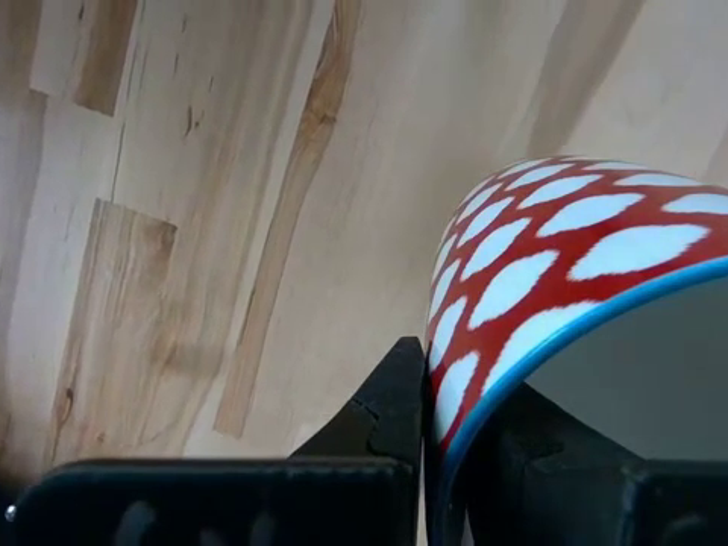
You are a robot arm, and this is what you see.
Can you tell how far the point at (461, 131) is from the camera (cm)?
Answer: 21.7
Can you tell how far the point at (604, 507) is from the camera (cm)?
Answer: 4.0
Can you tell how far the point at (55, 176) is from the camera (cm)?
Answer: 25.2
Can you tell how far the point at (302, 231) is from the camera (cm)?
Answer: 23.6
Can you tell how far the point at (458, 65) is from the camera (cm)?
Answer: 21.2
Can you tell how far the point at (173, 266) is from the camera (cm)?
Answer: 25.0
The point at (190, 379) — depth (cm)?
Answer: 25.9
I need the actual distance from the point at (604, 507) to the point at (55, 176), not the on-screen one. (in cm)
Answer: 28.1
